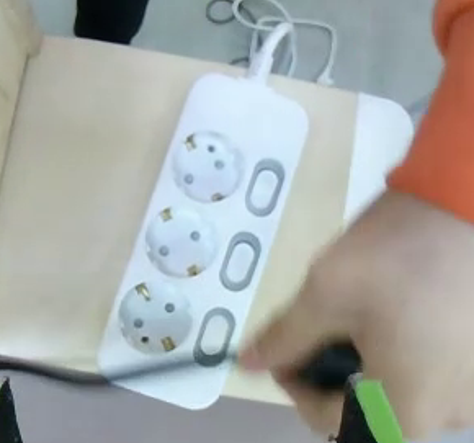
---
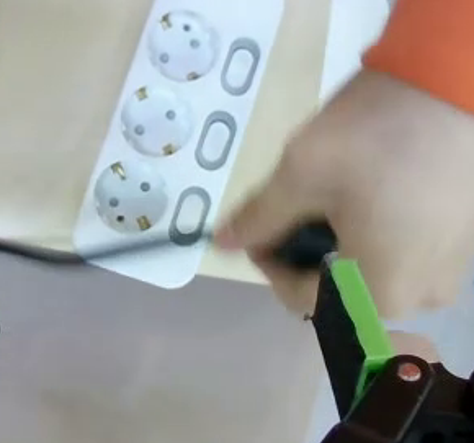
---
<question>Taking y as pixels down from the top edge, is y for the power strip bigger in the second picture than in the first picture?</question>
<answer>no</answer>
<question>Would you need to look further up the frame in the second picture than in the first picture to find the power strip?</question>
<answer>yes</answer>
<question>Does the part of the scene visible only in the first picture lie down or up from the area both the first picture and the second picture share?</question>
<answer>up</answer>
